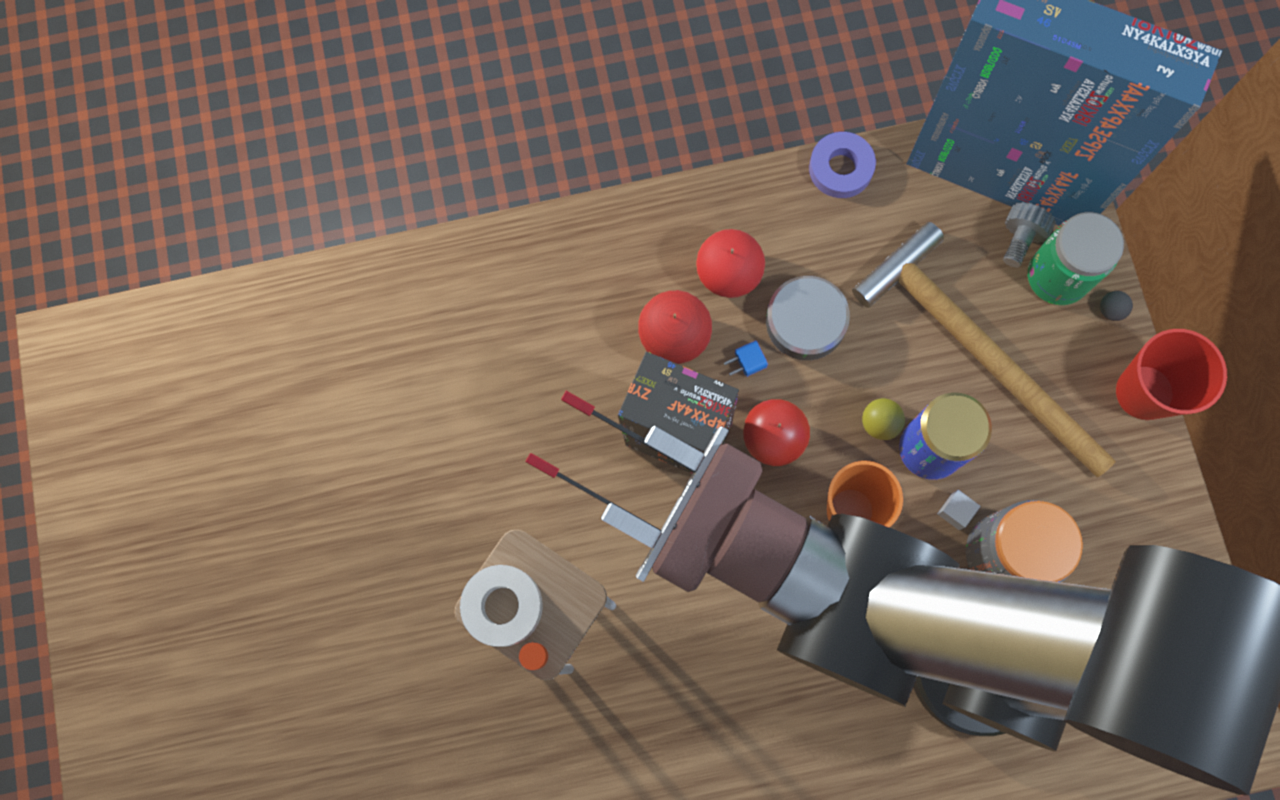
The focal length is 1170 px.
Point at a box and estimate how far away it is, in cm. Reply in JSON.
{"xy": [1059, 103], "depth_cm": 105.2}
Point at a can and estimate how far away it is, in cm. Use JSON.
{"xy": [807, 318], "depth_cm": 121.5}
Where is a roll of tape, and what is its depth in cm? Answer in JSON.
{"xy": [478, 599], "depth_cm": 97.5}
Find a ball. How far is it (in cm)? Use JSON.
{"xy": [883, 419], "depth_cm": 118.2}
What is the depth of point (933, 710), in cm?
112.8
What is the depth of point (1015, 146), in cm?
115.2
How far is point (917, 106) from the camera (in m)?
2.088
